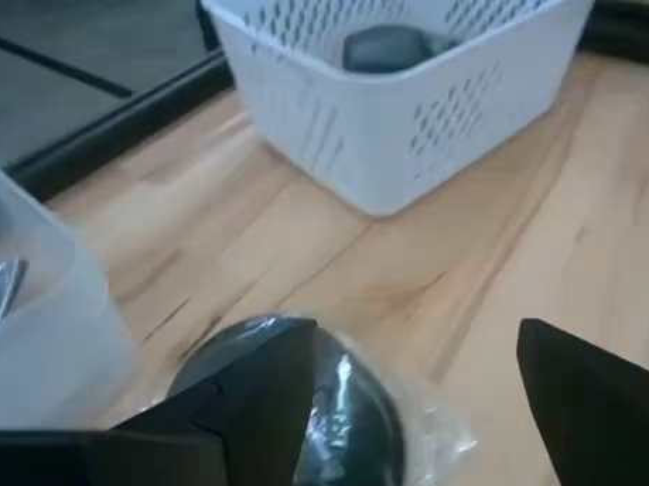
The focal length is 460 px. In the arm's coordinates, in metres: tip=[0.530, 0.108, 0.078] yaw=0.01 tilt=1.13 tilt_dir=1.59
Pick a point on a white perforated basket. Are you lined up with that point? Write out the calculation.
White perforated basket: at (354, 113)
Going straight down, the gripper lands at: (417, 465)
Error right in the picture ~ -0.024 m
Error up in the picture ~ 0.120 m
Picture right, in the arm's axes = (cos(yaw), sin(yaw)) = (cos(0.01), sin(0.01)) = (1.000, 0.010)
Picture up, in the arm's axes = (-sin(yaw), cos(yaw)) = (-0.010, 1.000)
Move = error right * picture right + error up * picture up = -0.024 * (1.000, 0.010) + 0.120 * (-0.010, 1.000) = (-0.025, 0.120) m
Target = tip + move = (0.530, 0.108) + (-0.025, 0.120) = (0.505, 0.228) m
Length of the move = sqrt((-0.025)**2 + 0.120**2) = 0.123 m
Lined up (within 0.02 m)? 0.123 >= 0.02, so no
